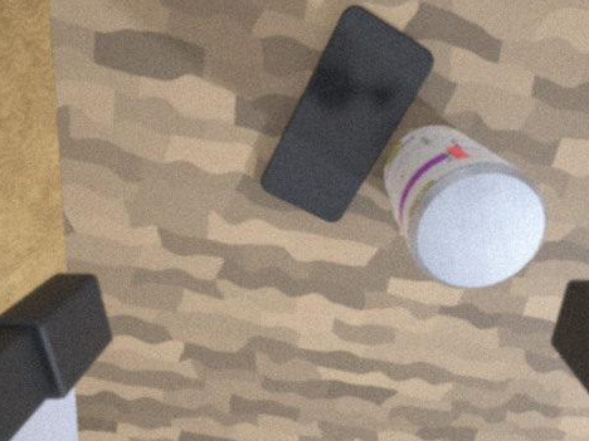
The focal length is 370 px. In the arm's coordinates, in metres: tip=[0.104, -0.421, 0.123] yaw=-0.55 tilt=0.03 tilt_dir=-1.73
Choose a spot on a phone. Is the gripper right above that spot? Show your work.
Phone: pixel (346, 114)
Going straight down, the gripper lands at: (335, 135)
Gap right in the image ≈ 0.008 m
Gap up in the image ≈ 0.016 m
Image right, in the arm's axes = (cos(yaw), sin(yaw)) = (cos(-0.55), sin(-0.55)) = (0.853, -0.523)
Image up, in the arm's axes = (-sin(yaw), cos(yaw)) = (0.523, 0.853)
Move = gap right × image right + gap up × image up = 0.008 × (0.853, -0.523) + 0.016 × (0.523, 0.853) = (0.015, 0.009) m
New position = tip + move = (0.104, -0.421) + (0.015, 0.009) = (0.119, -0.412) m
Length of the move = √(0.015² + 0.009²) = 0.017 m
Lined up (within 0.02 m)? 0.017 < 0.02, so yes
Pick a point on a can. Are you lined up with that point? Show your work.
Can: pixel (463, 207)
Going straight down, the gripper lands at: (335, 135)
Gap right in the image ≈ 0.065 m
Gap up in the image ≈ -0.014 m
Image right, in the arm's axes = (cos(yaw), sin(yaw)) = (cos(-0.55), sin(-0.55)) = (0.853, -0.523)
Image up, in the arm's axes = (-sin(yaw), cos(yaw)) = (0.523, 0.853)
Move = gap right × image right + gap up × image up = 0.065 × (0.853, -0.523) + (-0.014) × (0.523, 0.853) = (0.048, -0.046) m
New position = tip + move = (0.104, -0.421) + (0.048, -0.046) = (0.152, -0.467) m
Length of the move = √(0.048² + (-0.046)²) = 0.066 m
Lined up (within 0.02 m)? 0.066 ≥ 0.02, so no
